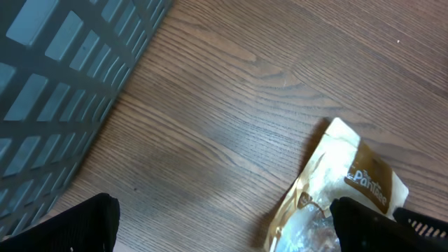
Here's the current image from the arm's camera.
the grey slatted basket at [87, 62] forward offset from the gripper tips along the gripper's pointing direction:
9.3 cm
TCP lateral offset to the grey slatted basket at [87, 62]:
9.7 cm to the left
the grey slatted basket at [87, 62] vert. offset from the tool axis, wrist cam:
4.3 cm up
